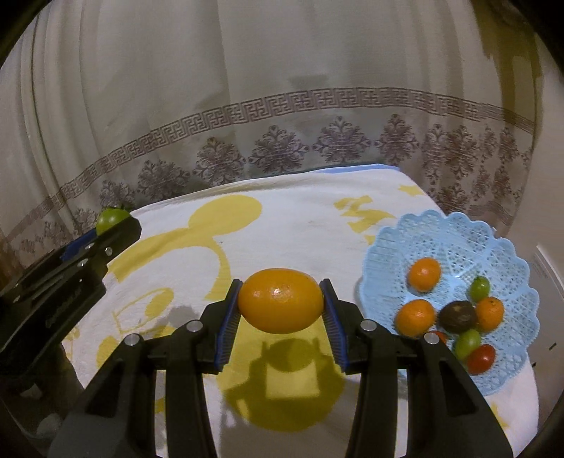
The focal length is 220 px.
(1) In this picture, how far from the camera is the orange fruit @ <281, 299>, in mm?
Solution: I'd estimate 96 mm.
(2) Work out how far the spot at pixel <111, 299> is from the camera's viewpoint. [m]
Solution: The depth is 0.267 m.
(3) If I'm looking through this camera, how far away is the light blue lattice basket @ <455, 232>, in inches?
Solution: The light blue lattice basket @ <455, 232> sits about 8.2 in away.
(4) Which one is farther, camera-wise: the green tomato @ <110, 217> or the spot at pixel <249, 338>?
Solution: The spot at pixel <249, 338> is deeper.
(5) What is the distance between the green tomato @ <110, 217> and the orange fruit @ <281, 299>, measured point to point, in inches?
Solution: I'd say 5.3 in.
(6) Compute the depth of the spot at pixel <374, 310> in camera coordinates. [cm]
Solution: Close to 15.7 cm.
